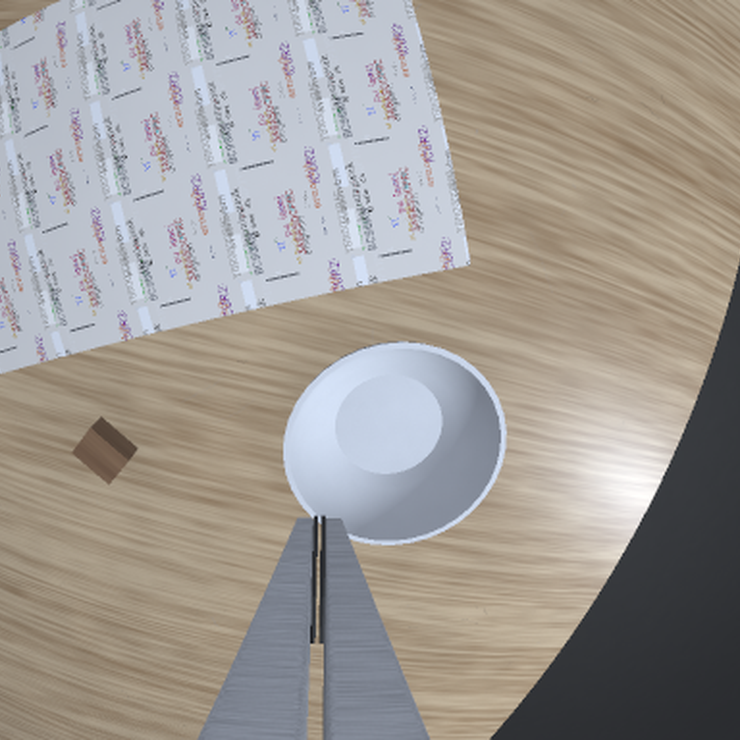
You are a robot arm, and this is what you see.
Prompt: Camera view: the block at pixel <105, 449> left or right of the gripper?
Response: Looks like left.

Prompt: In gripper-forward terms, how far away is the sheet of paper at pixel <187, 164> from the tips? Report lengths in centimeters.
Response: It's 14.4cm.

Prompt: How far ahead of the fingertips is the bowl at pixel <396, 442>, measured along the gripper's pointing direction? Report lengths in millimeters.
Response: About 139mm along the axis.

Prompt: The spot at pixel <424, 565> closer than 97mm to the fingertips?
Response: nope

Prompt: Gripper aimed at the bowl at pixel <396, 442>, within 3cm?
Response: nope

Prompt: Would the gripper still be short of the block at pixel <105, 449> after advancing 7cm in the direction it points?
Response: yep

